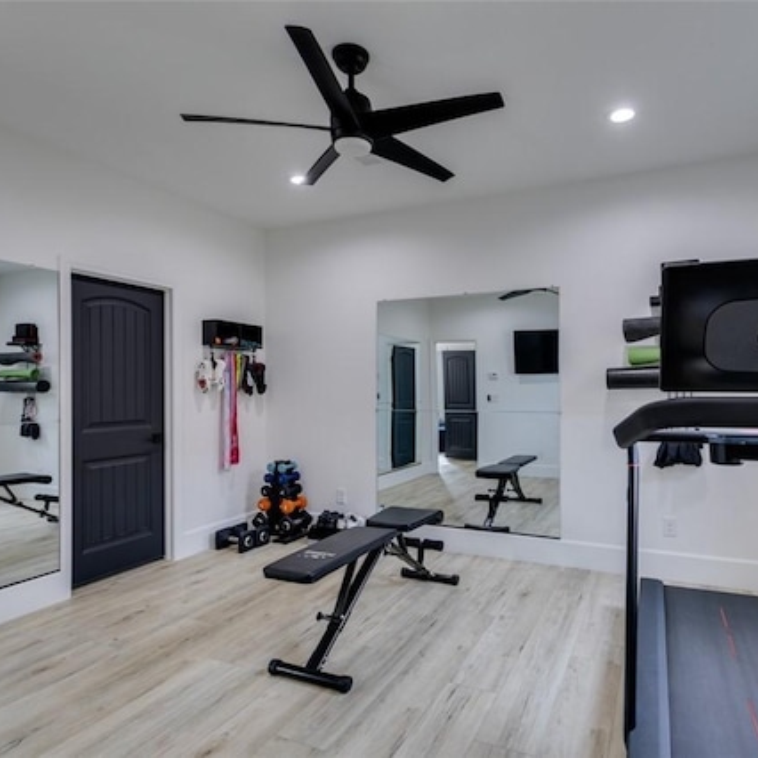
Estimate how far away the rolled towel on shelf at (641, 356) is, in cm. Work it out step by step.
Endpoints: (626, 355), (659, 355)
Real size: about 21.9 cm
Size in the image = 659 - 626 = 33 px
Focal length: about 500 px
Depth = focal length * real size / size in the image = 500 * 21.9 / 33 = 331.8 cm
